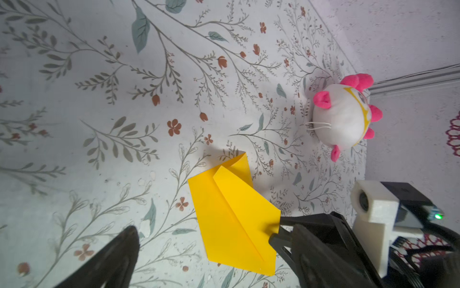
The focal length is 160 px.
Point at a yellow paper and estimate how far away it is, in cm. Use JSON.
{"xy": [238, 219], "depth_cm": 19.8}
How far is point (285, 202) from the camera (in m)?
0.292
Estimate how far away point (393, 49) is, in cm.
47.0
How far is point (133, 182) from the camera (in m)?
0.151
